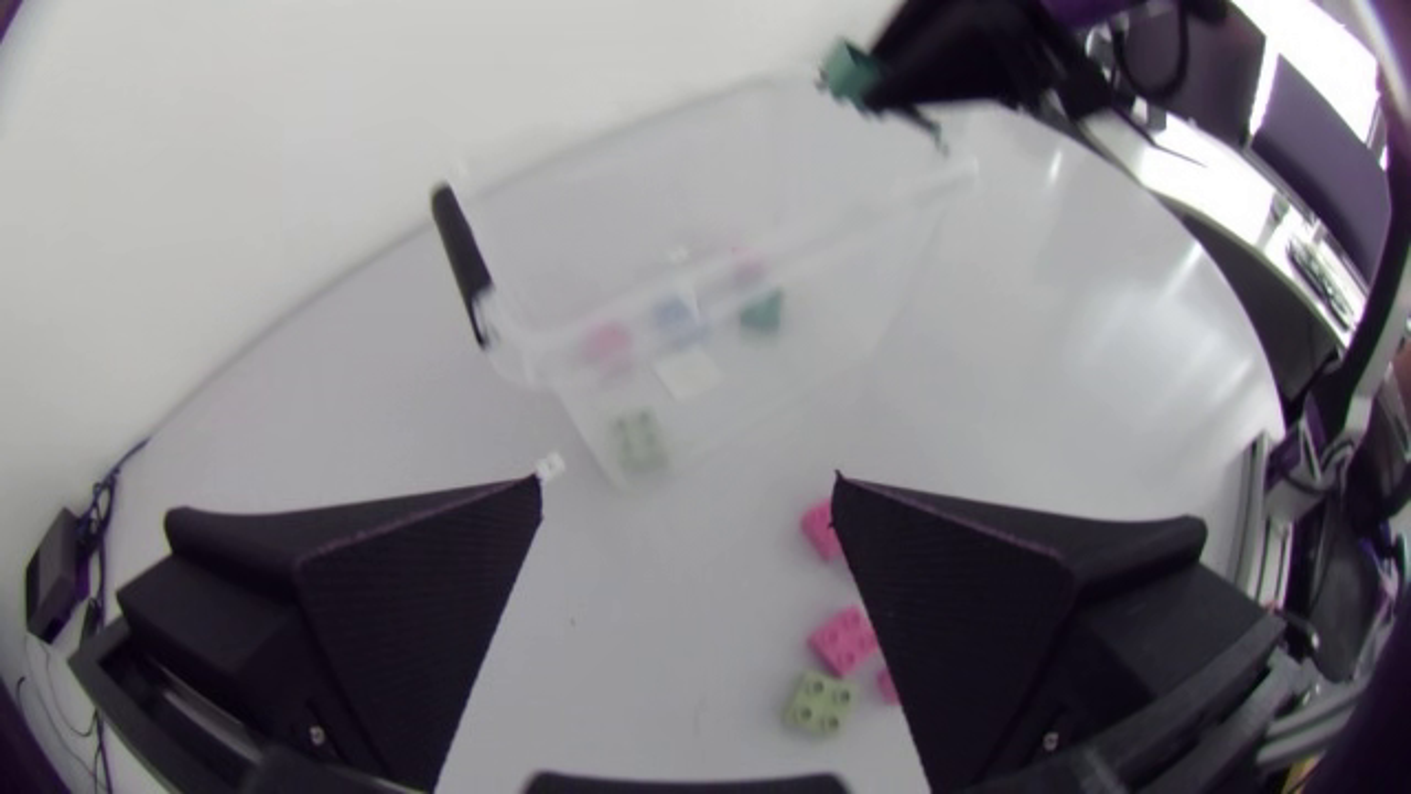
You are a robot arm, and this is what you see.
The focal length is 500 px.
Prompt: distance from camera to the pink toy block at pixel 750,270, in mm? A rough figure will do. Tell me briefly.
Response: Roughly 190 mm.

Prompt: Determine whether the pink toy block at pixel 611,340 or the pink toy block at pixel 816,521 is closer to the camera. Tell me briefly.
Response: the pink toy block at pixel 611,340

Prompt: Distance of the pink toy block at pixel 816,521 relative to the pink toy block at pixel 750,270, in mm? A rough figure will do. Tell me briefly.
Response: About 167 mm apart.

